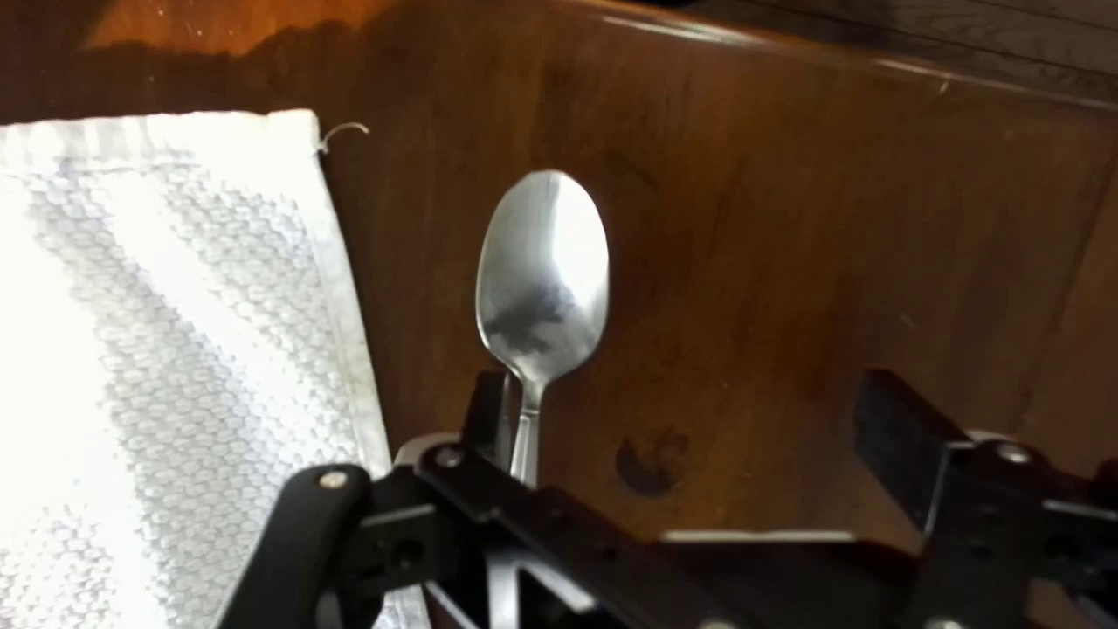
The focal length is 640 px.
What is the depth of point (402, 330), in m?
0.175
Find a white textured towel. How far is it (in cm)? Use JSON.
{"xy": [188, 387], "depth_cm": 17.5}
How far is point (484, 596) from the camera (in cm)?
10.3
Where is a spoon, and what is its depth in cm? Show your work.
Position in the image: (541, 295)
Opposite edges: (479, 328), (603, 328)
Size in pixels = 603 - 479 = 124 px
Physical size ≈ 3.3 cm
Distance = focal length × physical size / size in pixels = 640 × 3.3 / 124 = 17.0 cm
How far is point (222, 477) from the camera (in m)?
0.181
